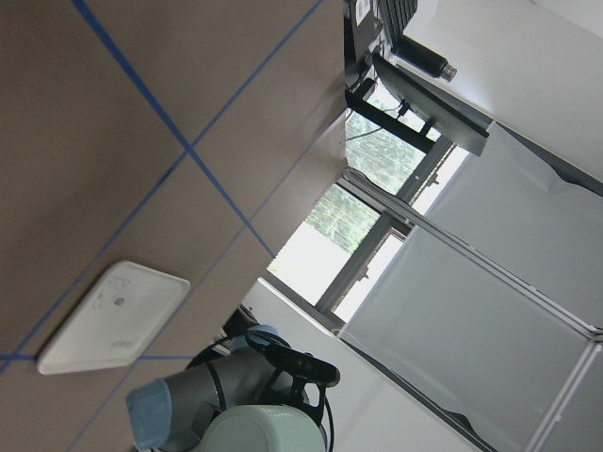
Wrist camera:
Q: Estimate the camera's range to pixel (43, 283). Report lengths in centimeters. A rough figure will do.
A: 60 cm
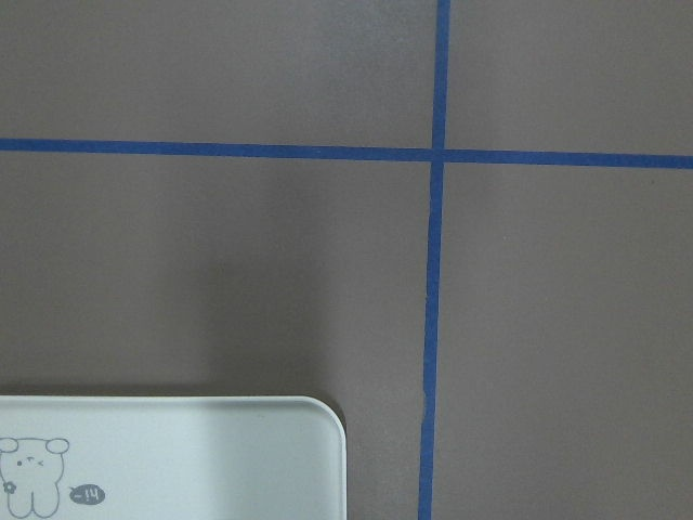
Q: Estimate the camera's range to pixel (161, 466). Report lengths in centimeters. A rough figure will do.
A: 39 cm
